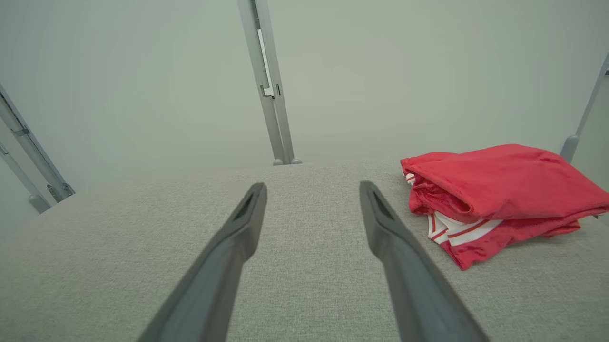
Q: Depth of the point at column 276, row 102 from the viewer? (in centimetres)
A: Roughly 76.7 centimetres.
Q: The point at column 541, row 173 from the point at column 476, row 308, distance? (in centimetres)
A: Roughly 19.1 centimetres.
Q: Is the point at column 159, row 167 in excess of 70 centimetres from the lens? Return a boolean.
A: True
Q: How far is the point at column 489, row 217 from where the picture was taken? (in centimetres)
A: Roughly 25.1 centimetres.
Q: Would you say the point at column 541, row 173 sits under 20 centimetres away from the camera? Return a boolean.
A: False
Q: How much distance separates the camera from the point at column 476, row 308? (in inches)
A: Roughly 8.6 inches.
